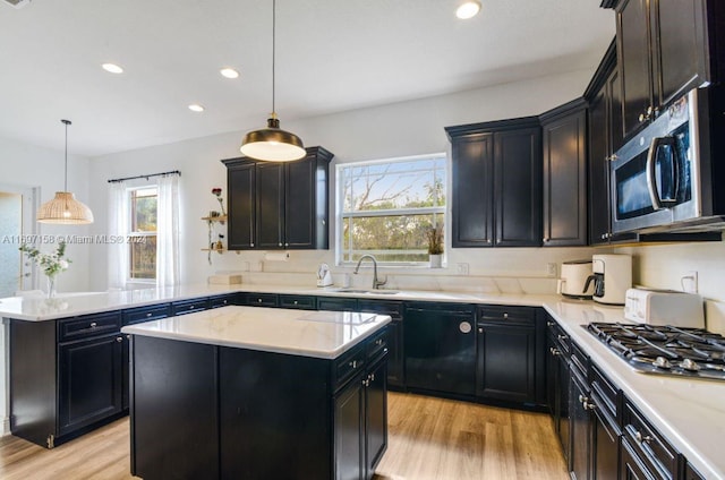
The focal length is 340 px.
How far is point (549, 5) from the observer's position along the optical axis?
223 cm

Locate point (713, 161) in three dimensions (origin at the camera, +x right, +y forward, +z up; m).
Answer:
(0.98, 0.93, 0.22)

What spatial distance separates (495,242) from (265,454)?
8.01 feet

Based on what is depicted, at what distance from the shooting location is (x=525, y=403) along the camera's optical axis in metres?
2.69

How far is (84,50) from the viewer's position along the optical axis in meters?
2.73

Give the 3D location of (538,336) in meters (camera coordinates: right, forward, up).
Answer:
(1.38, 2.63, -0.76)

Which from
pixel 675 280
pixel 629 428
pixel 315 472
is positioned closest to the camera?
pixel 629 428

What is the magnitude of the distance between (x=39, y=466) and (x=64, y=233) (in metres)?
4.54

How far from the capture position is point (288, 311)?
230 centimetres

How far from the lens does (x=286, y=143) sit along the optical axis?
6.06 feet

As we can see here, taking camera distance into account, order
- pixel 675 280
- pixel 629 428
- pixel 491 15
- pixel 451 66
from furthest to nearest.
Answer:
1. pixel 451 66
2. pixel 491 15
3. pixel 675 280
4. pixel 629 428

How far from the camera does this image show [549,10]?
2.29 m

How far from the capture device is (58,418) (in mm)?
2248

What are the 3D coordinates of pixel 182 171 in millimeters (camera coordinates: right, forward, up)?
(-2668, 4984, 1018)

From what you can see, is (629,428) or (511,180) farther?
(511,180)

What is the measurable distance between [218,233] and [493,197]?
3667 mm

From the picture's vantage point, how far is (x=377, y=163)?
3953 mm

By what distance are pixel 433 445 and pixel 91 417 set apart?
246cm

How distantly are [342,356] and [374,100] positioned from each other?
3.01m

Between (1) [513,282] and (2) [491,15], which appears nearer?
(2) [491,15]

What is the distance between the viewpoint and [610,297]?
2.38 metres

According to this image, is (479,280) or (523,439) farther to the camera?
(479,280)

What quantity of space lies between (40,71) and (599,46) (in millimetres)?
4886
